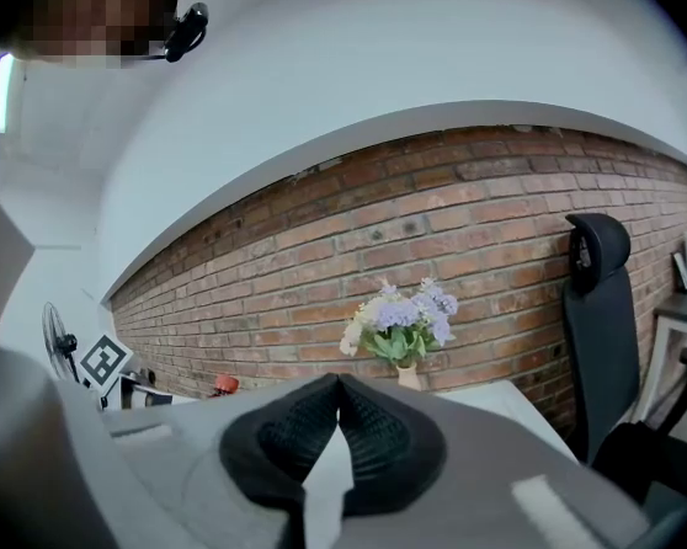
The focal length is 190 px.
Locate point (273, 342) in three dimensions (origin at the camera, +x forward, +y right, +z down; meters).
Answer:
(0.562, -0.227, 0.222)

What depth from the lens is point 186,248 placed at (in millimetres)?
696

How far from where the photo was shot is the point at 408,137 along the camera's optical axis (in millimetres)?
441

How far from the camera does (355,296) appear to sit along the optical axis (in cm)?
48.9

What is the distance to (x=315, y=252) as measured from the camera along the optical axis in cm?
52.0

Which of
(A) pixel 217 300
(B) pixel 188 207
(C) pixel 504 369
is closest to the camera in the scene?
(C) pixel 504 369

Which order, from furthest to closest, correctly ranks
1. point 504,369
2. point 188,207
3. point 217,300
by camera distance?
1. point 217,300
2. point 188,207
3. point 504,369

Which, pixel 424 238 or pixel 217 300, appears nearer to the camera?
pixel 424 238

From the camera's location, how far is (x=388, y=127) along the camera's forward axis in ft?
1.203

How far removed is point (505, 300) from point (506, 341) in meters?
0.109

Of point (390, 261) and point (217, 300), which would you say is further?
point (217, 300)

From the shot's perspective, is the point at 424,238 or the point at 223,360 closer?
the point at 424,238

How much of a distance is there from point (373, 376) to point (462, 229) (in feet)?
1.484

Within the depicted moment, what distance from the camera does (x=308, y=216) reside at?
525 mm

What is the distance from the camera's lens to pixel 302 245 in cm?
53.2

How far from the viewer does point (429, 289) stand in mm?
373

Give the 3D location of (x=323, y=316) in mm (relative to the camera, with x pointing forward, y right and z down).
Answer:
(513, -57, 120)

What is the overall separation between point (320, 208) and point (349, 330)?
341 mm

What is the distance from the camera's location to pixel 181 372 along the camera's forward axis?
2.454ft

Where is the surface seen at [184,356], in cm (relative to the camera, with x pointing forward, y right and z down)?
(72.8, -82.0, 41.3)

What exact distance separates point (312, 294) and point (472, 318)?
0.431 meters

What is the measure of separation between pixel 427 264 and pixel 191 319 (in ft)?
3.150

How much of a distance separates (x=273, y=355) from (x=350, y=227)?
1.545ft
